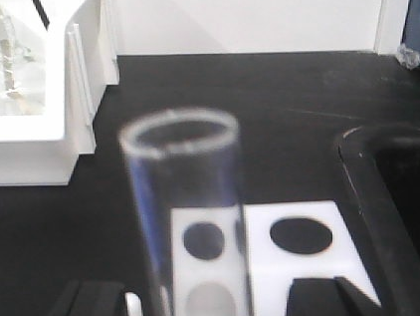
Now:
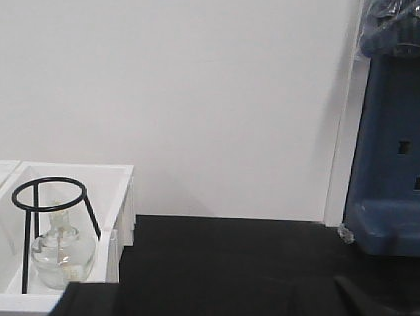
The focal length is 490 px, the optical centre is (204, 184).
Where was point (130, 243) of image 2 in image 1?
[114, 82]
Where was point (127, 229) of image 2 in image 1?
[107, 59]
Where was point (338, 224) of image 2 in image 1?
[396, 48]
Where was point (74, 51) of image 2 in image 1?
out of view
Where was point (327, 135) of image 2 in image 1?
out of view
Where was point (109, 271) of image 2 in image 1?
[71, 84]
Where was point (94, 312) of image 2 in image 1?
on the gripper
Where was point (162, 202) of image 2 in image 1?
[156, 35]
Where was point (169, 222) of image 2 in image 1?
[166, 61]
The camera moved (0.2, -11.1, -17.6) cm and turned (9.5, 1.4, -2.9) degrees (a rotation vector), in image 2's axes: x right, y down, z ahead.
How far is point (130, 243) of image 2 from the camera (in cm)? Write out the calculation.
Match in image 1: (114, 82)
Lens distortion: small
Without the rotation = (114, 82) rotated by (-9.5, -1.4, 2.9) degrees = (107, 160)
Disparity in y = 160 − 243 = -83 px
Pixels from centre = 160 − 184 = -24 px
Depth = (focal length × move down − pixels from centre × move ahead) / disparity = (490 × (-11.1) − (-24) × (-17.6)) / (-83) = (-5439 − 422.4) / (-83) = -5861.4 / (-83) = 70.6 cm
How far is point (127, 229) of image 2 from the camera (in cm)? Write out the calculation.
Match in image 1: (107, 59)
Lens distortion: small
Without the rotation = (107, 59) rotated by (-9.5, -1.4, 2.9) degrees = (102, 137)
Disparity in y = 137 − 229 = -92 px
Pixels from centre = 137 − 184 = -47 px
Depth = (focal length × move down − pixels from centre × move ahead) / disparity = (490 × (-11.1) − (-47) × (-17.6)) / (-92) = (-5439 − 827.2) / (-92) = -6266.2 / (-92) = 68.1 cm
